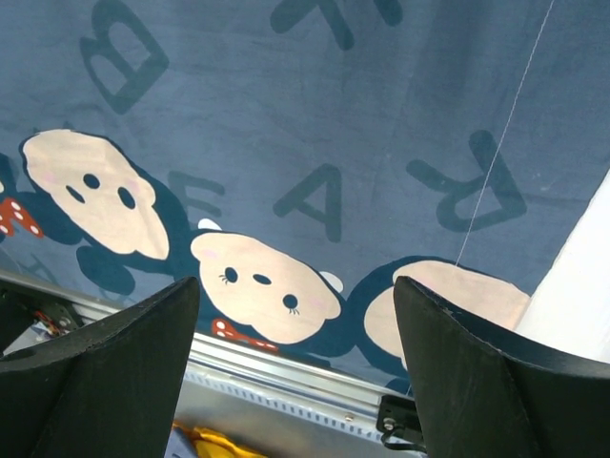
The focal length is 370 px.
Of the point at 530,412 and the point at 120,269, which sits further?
the point at 120,269

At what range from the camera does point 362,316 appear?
302 millimetres

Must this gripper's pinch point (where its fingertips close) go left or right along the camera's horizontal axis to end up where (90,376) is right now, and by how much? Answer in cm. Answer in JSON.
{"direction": "left", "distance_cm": 3.8}

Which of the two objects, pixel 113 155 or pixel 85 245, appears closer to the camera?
pixel 113 155

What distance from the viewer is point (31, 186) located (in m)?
0.335

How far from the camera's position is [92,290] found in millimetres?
436

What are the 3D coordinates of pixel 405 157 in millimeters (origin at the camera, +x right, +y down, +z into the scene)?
(54, -40, 202)

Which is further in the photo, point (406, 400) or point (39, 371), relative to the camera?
point (406, 400)

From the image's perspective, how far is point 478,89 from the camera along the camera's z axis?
0.169m

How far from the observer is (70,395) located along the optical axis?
6.6cm

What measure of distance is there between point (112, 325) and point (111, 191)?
0.792ft

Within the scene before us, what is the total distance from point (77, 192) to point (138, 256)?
0.252ft

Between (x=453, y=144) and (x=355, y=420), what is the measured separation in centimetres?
35.4

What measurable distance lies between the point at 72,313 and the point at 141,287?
0.180 m

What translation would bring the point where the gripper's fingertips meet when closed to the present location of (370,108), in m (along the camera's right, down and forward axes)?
(0.037, -0.083, 0.042)

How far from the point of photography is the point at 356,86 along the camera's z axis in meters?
0.186

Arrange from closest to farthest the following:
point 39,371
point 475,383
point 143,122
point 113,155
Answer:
1. point 39,371
2. point 475,383
3. point 143,122
4. point 113,155

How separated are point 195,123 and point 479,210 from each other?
0.176m

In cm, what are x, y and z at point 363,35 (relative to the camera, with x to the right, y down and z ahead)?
(2.7, -9.0, 17.0)

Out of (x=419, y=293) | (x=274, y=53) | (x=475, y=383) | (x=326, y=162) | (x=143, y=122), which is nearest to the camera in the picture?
(x=475, y=383)

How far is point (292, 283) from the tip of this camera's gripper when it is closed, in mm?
156

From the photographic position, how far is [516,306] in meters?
0.244

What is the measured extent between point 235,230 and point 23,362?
217 mm

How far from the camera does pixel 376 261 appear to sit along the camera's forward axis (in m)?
0.257

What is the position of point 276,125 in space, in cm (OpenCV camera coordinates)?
(-1.6, -6.1, 21.4)

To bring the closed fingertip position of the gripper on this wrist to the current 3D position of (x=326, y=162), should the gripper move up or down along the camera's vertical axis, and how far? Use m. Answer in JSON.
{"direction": "up", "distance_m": 0.061}

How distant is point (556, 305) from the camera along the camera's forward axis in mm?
233
